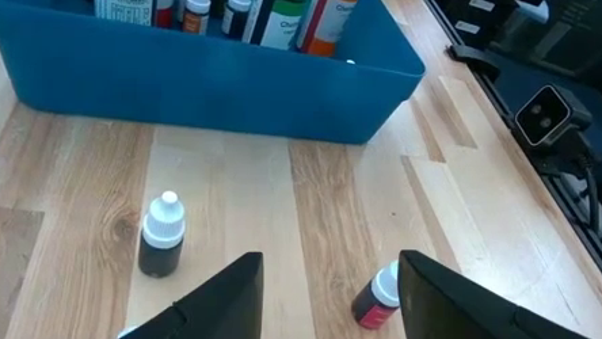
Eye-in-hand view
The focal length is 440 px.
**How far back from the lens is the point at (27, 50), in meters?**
0.225 meters.

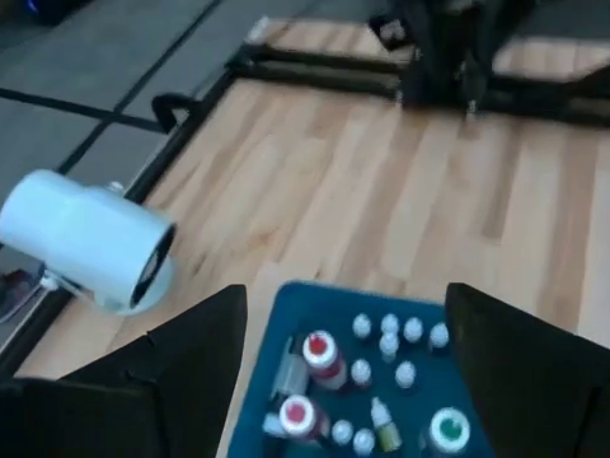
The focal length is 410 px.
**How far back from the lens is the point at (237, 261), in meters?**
0.546 meters.

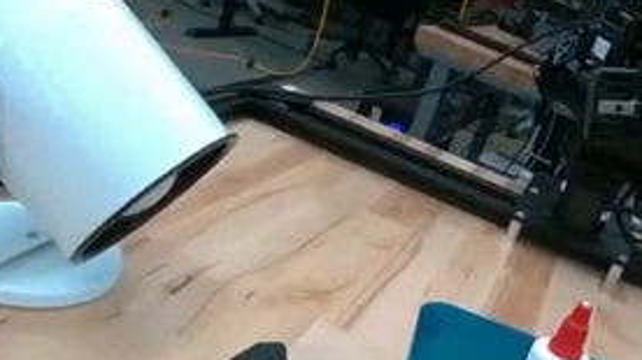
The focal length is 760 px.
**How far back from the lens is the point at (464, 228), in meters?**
0.729 meters.

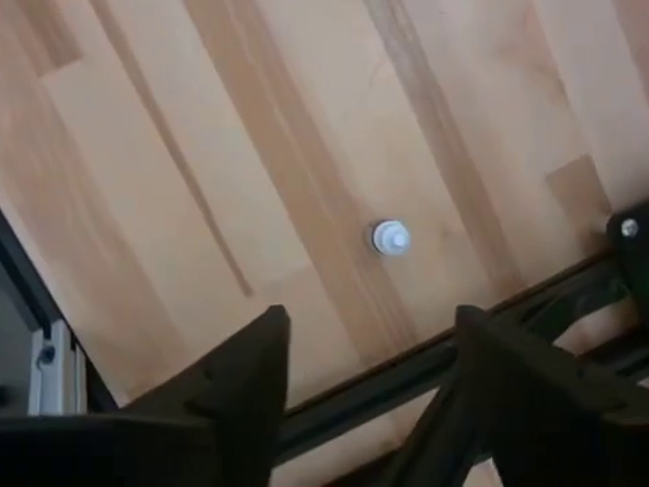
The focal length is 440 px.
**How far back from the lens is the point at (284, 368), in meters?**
0.096 meters.

